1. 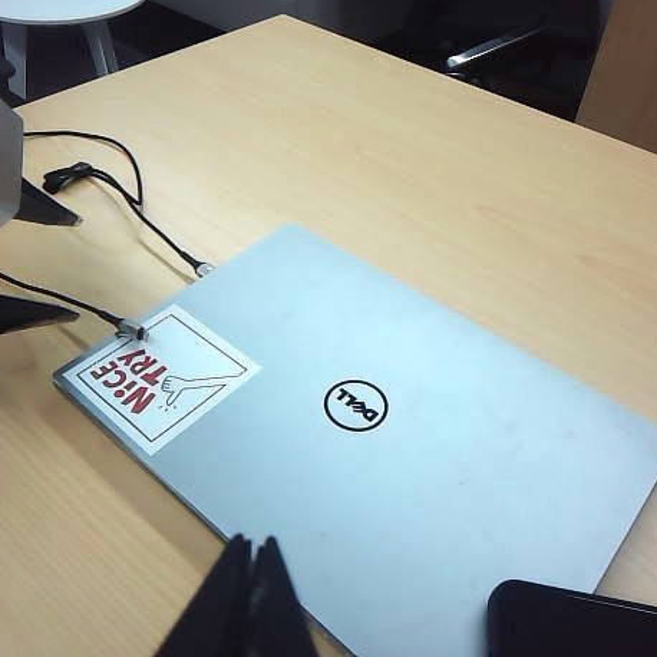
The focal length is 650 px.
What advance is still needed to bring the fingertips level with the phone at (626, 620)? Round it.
13 cm.
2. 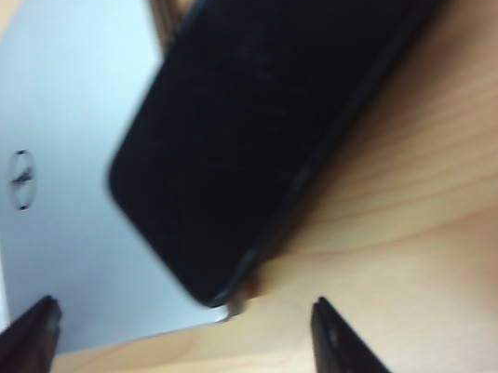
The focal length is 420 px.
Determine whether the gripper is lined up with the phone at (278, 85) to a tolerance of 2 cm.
No.
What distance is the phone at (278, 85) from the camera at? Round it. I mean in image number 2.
14 cm.
